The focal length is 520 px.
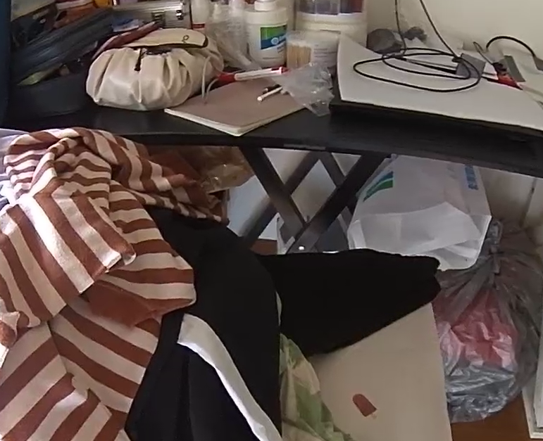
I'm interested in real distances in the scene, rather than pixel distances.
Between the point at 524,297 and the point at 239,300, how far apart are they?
934 millimetres

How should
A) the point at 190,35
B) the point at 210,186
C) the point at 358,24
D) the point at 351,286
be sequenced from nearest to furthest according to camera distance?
the point at 351,286
the point at 190,35
the point at 358,24
the point at 210,186

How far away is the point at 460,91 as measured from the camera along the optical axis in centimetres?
91.5

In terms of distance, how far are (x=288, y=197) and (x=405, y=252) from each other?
359 millimetres

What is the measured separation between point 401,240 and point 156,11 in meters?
0.77

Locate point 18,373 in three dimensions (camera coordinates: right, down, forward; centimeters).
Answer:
(-23.1, 12.9, 42.6)

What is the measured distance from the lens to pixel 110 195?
622mm

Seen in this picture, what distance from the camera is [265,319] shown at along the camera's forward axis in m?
0.62

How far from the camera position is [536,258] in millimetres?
1320

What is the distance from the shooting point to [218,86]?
1.02 m

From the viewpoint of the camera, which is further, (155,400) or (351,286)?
(351,286)

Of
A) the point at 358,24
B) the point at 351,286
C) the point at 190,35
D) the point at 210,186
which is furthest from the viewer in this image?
the point at 210,186

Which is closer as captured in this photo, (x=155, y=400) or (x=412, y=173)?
(x=155, y=400)

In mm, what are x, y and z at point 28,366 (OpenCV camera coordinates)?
(-224, 125, 436)

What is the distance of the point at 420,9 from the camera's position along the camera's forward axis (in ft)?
3.90

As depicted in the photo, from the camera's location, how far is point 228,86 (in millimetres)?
1013

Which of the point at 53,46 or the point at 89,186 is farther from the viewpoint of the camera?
the point at 53,46

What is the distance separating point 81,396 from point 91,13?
865 millimetres

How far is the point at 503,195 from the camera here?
1434mm

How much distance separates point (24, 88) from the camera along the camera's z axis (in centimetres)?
94.8

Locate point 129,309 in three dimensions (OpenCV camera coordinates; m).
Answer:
(-0.150, 0.091, 0.542)

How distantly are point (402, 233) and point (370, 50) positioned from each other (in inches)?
16.92

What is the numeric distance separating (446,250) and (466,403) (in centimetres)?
39.1
